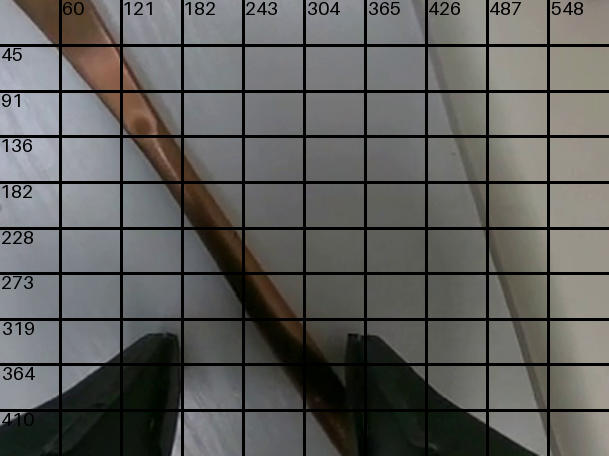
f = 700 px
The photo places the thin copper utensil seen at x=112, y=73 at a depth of 0.13 metres.
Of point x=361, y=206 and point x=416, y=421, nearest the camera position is point x=416, y=421.
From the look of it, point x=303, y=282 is 0.15 metres from the camera.
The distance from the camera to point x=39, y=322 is 0.15 metres.
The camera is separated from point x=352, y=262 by 0.14 metres.
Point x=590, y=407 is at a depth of 0.15 metres.
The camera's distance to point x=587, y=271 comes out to 0.14 metres.
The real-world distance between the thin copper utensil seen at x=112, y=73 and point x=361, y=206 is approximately 0.05 metres.
